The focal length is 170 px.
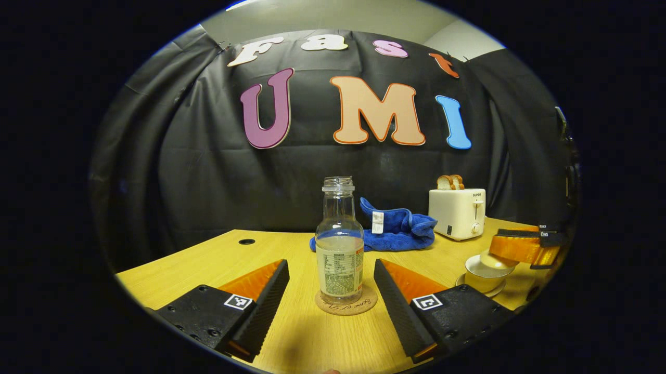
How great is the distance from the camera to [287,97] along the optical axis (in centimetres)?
49.1

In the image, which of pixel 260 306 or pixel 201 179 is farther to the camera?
pixel 201 179

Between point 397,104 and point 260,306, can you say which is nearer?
point 260,306

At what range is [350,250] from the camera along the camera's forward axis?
0.533 ft

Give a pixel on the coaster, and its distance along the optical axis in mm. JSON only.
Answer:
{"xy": [347, 309], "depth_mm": 159}

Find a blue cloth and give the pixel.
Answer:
(396, 233)

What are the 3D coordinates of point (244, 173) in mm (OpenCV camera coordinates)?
(-310, -69, 525)

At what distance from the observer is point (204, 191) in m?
0.52

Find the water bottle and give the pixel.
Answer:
(340, 244)

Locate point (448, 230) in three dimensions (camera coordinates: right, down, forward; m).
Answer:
(0.320, 0.124, 0.368)

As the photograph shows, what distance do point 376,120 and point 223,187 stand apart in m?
0.61

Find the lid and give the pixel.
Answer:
[497,258]

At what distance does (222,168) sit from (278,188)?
0.25 metres

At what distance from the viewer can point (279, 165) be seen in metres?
0.52

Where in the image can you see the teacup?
(483, 279)

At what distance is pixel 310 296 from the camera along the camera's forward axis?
20.1 centimetres

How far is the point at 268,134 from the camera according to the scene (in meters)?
0.51

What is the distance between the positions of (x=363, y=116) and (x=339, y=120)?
8.3cm

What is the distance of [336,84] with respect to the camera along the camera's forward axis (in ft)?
1.60

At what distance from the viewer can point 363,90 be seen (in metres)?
0.49

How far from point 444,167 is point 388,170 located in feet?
0.77

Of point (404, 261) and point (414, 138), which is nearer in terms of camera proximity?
point (404, 261)
